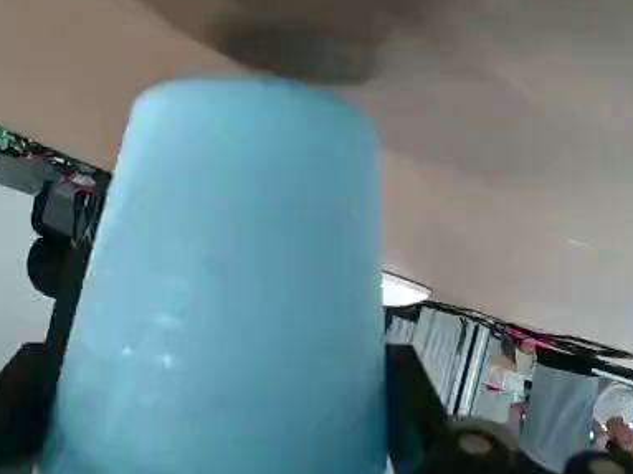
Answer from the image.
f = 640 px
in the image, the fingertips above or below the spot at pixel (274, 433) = above
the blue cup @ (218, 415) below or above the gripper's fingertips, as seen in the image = below
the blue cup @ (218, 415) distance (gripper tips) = 2.0 inches
